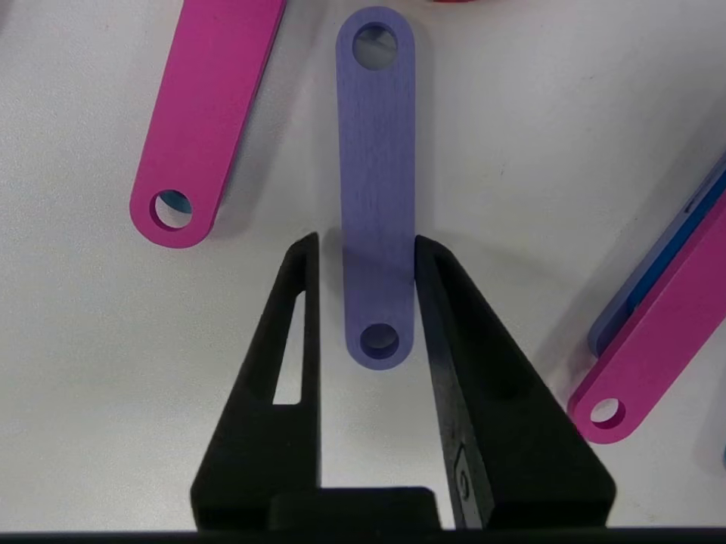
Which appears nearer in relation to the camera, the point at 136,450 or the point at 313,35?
the point at 313,35

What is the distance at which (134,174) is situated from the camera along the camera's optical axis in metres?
0.118

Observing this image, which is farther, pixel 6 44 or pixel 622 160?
pixel 622 160

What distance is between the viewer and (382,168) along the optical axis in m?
0.112

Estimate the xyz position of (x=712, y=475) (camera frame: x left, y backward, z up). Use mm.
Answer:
(-109, -160, -64)

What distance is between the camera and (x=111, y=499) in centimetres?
14.2

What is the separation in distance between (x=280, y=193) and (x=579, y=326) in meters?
0.091

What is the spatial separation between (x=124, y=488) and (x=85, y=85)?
114 mm

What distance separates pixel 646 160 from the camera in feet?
0.428

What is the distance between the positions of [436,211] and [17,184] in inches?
4.20

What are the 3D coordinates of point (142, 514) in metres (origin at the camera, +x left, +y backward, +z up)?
(0.067, -0.144, -0.074)

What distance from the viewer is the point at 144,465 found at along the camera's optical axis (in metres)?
0.140

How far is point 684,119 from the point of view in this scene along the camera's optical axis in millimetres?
128

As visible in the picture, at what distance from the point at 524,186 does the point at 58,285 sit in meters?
0.125

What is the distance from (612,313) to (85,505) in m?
0.164

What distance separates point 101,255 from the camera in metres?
0.122

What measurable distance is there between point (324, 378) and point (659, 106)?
4.42 inches

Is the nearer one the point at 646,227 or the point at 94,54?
the point at 94,54

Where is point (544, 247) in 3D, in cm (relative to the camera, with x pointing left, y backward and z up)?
(-4.8, -13.4, 0.7)

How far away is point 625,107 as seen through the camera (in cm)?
12.6

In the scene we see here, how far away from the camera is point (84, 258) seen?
12.2 centimetres
